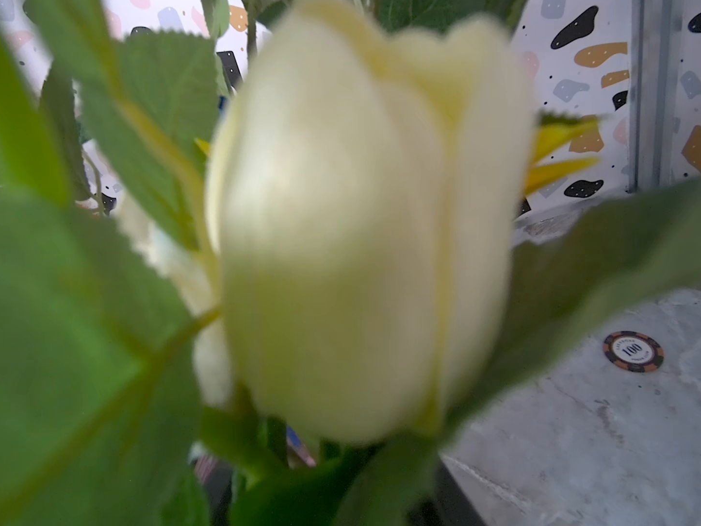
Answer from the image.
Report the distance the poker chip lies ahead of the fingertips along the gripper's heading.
16.0 centimetres

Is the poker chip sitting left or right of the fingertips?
Right

